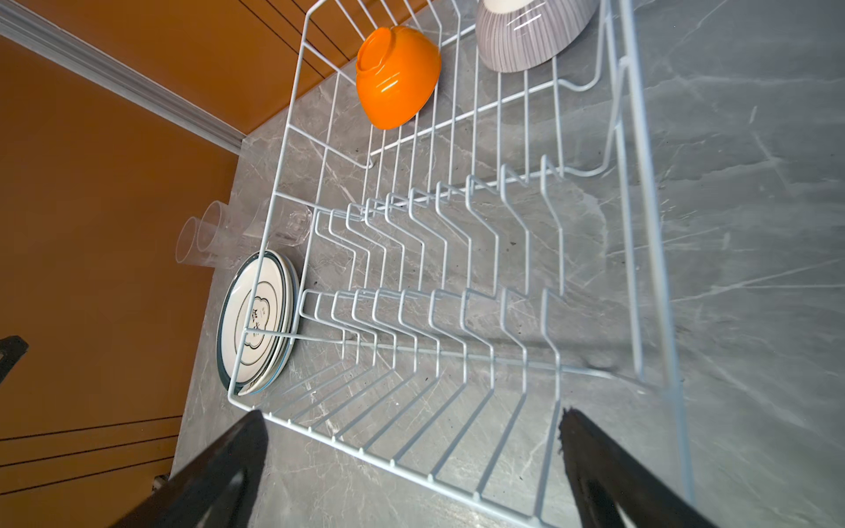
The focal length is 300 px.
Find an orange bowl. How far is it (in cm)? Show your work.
Location: (397, 67)
Opposite edges: (356, 78), (438, 78)
Apparent span = 438 - 356 = 82 px
True span ≈ 9.6 cm
Distance from the camera = focal length · true span / apparent span = 300 · 9.6 / 82 = 35.1 cm
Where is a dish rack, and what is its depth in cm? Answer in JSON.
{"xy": [441, 314], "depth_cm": 30.0}
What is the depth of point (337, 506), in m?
0.320
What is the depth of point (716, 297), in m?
0.188
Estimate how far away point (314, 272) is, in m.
0.442
